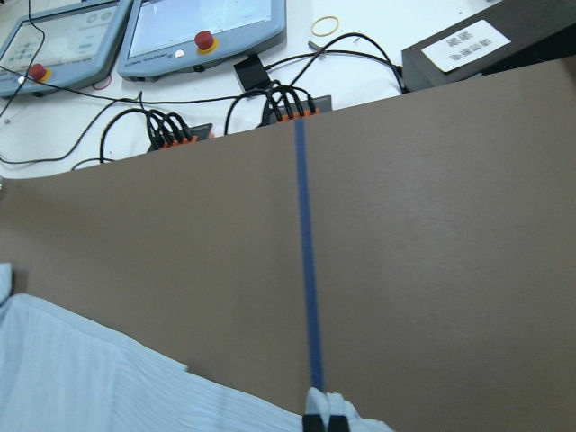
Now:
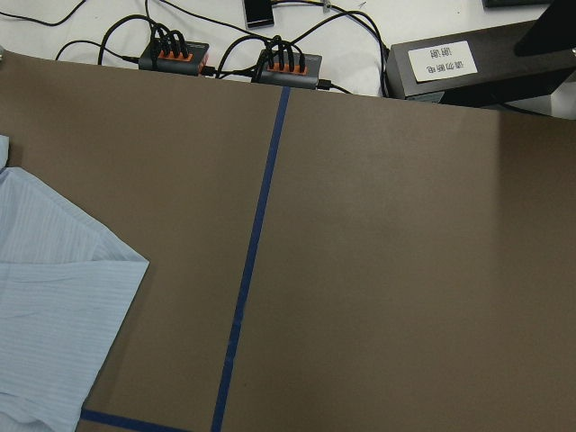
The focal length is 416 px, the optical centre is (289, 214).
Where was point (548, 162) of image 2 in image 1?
out of view
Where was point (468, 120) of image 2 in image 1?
[526, 80]
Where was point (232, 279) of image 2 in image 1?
[294, 357]
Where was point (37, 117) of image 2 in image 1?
[40, 235]
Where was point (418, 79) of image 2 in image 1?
[445, 70]
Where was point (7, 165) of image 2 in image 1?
[11, 294]
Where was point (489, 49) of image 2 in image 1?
[512, 18]
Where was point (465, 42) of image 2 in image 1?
[483, 21]
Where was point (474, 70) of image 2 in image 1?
[506, 41]
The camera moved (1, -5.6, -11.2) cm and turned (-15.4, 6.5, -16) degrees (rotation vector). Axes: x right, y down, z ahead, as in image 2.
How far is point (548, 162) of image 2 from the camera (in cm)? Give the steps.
Match in image 1: out of view, so can't triangulate
Estimated depth ≈ 46.4 cm
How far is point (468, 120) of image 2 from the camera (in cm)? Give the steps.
Match in image 1: (526, 80)
Lens distortion: small
Corrected for the turn = (526, 80) rotated by (15.4, -6.5, 16) degrees = (532, 29)
Disparity in y = 29 - 120 = -91 px
Pixels from centre = 29 - 214 = -185 px
Depth = (focal length × move down - pixels from centre × move ahead) / disparity = (416 × (-5.6) - (-185) × (-11.2)) / (-91) = (-2329.6 - 2072) / (-91) = -4401.6 / (-91) = 48.4 cm
